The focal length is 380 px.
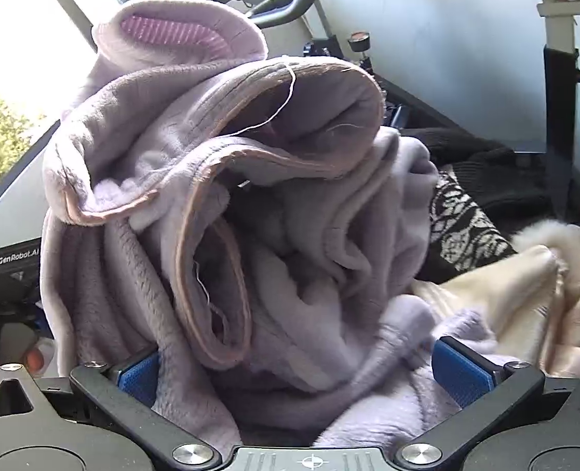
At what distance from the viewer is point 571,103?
1.661ft

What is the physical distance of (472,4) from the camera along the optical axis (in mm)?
779

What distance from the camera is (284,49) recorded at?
1.23 metres

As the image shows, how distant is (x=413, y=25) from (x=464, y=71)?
0.20m

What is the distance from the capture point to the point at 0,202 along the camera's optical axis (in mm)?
911

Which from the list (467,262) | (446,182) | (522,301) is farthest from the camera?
(446,182)

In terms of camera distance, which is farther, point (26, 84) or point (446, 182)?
point (26, 84)

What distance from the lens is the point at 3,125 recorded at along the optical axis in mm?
939

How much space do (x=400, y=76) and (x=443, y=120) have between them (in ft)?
1.39

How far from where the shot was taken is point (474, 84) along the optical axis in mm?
958

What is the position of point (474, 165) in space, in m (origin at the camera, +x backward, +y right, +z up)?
(-0.355, 0.183, 0.071)

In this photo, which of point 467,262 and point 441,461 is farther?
point 467,262

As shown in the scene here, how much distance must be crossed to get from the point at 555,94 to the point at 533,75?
0.36 m

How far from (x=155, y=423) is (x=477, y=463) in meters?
0.06

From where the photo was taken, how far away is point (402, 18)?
97.6 cm

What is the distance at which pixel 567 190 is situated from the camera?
2.129ft

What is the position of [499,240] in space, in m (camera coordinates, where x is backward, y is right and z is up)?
(-0.249, 0.147, -0.002)

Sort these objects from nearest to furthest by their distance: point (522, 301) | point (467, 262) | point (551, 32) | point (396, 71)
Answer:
1. point (522, 301)
2. point (467, 262)
3. point (551, 32)
4. point (396, 71)

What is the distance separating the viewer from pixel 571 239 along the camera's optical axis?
0.817 feet

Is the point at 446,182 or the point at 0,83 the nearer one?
the point at 446,182

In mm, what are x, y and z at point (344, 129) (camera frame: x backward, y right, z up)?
(-135, 19, 38)

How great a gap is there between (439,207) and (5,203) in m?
1.14

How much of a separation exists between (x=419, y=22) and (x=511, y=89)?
12.52 inches
